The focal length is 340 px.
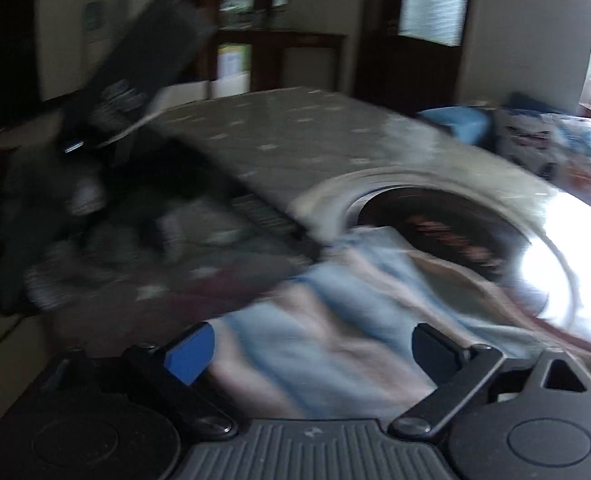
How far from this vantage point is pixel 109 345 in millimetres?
192

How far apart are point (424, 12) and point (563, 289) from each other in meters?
2.520

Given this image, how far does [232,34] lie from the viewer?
7.041 ft

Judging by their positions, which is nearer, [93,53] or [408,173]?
[408,173]

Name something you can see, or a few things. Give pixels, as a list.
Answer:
- cloth (336, 339)

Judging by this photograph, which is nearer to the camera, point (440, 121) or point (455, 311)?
point (455, 311)

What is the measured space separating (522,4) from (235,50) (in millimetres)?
3549

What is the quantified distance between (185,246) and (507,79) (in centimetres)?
200.7

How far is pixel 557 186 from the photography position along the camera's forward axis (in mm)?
1087

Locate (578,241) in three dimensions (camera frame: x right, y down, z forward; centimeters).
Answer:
(37.3, 0.1, 33.3)

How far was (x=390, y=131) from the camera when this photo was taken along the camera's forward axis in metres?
0.572

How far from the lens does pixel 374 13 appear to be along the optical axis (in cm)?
206.9

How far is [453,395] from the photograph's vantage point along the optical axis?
63 mm

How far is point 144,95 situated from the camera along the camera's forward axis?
11.2 centimetres

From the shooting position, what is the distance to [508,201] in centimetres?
39.7

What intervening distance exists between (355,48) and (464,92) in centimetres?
90.8

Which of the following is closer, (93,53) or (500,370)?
(500,370)

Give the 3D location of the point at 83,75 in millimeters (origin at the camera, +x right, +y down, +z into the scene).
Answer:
(-2676, -2048, 3250)
